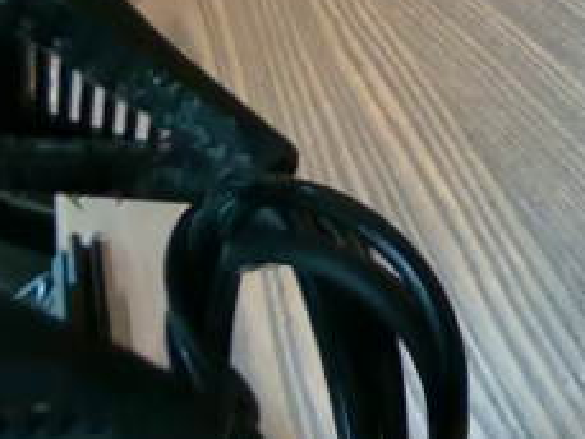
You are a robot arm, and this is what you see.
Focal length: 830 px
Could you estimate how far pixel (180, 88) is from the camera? 14.7 cm
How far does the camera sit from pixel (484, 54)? 27.6 cm
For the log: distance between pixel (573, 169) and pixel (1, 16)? 15.2 cm
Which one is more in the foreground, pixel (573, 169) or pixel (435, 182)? Pixel (573, 169)
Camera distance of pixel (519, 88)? 25.5 cm
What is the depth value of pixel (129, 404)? 11.4 cm
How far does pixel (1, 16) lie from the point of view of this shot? 14.7 cm
